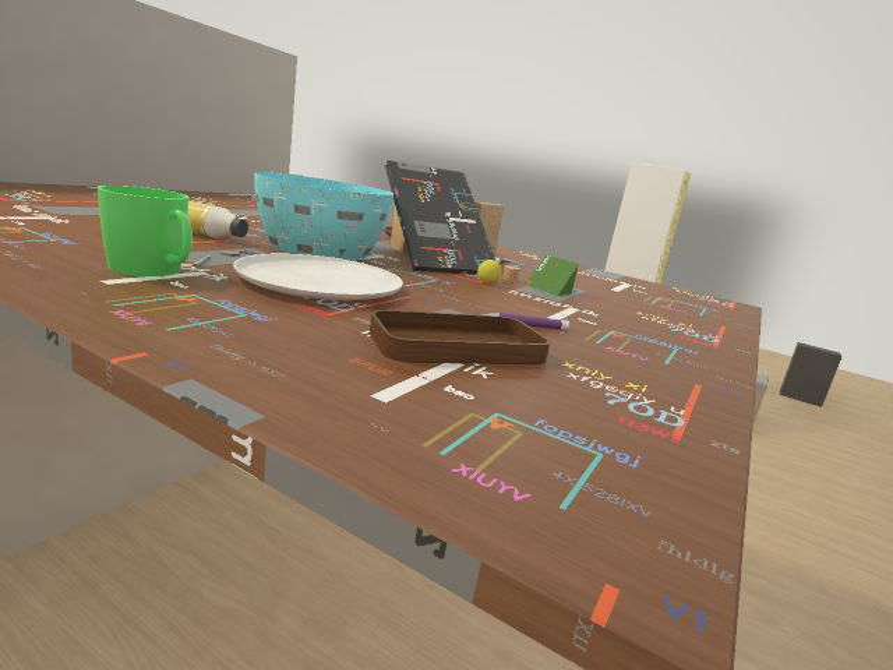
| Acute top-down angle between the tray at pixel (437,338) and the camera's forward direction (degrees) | 67° |
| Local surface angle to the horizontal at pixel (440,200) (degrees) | 38° |
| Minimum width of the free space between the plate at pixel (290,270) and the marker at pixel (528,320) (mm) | 113 millimeters |
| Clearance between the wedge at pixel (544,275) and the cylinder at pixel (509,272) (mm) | 14 millimeters |
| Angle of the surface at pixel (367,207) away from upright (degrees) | 7° |
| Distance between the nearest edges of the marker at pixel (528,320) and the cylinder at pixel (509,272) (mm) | 264 millimeters |
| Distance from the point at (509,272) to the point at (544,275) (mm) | 61 millimeters |
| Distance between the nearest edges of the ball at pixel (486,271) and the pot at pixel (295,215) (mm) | 182 millimeters |
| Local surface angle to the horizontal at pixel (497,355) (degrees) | 90° |
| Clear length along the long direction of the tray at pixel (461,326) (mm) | 170 millimeters |
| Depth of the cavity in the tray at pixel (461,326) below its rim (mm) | 18 millimeters |
